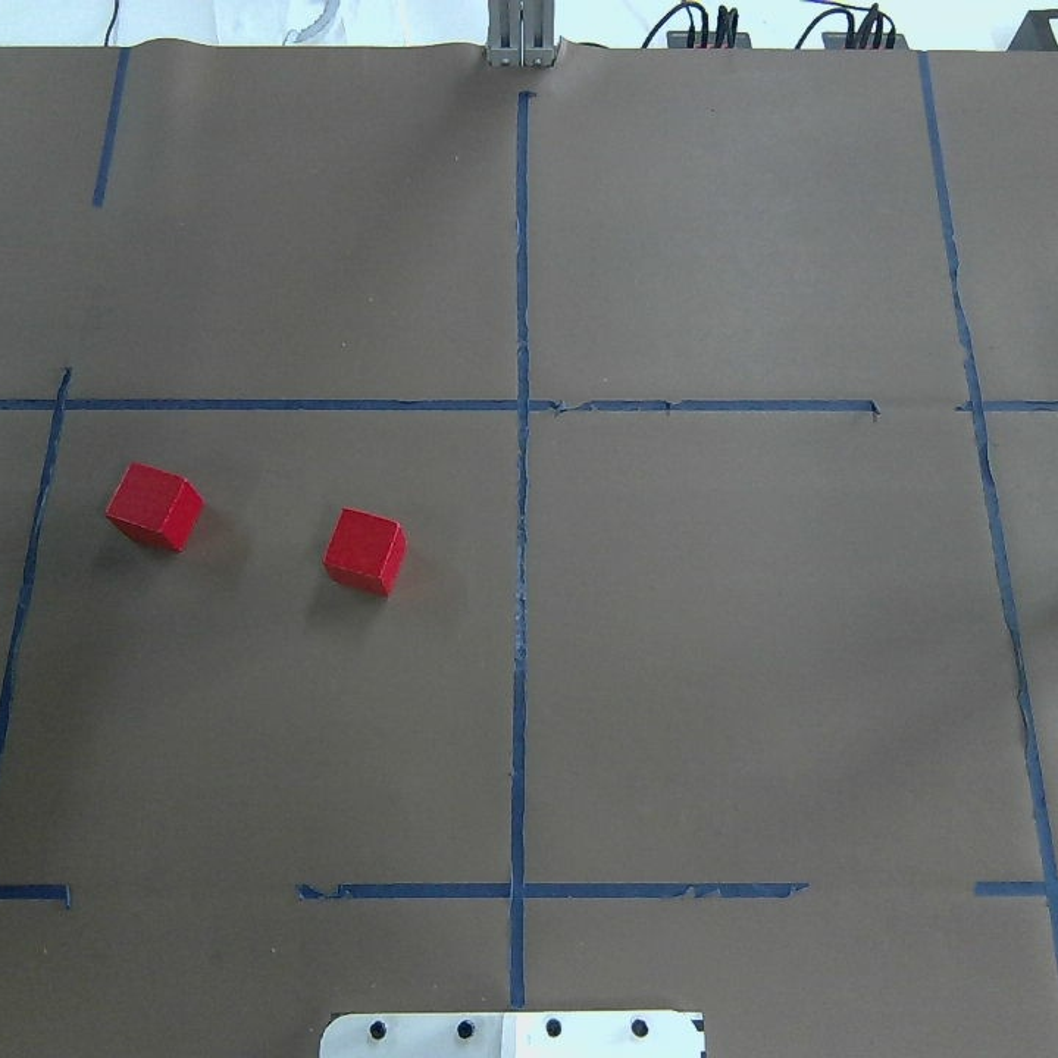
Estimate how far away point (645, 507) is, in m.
0.866
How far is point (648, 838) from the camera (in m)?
0.767
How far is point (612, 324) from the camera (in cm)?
92.8
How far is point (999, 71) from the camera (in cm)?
103.1
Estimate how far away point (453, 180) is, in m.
0.980
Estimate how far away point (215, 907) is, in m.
0.750
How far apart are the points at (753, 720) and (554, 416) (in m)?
0.306
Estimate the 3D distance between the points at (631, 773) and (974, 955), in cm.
27.6
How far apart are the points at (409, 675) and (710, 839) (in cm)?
26.3
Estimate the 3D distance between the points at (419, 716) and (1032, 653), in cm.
49.0
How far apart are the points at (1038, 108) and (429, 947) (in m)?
0.961
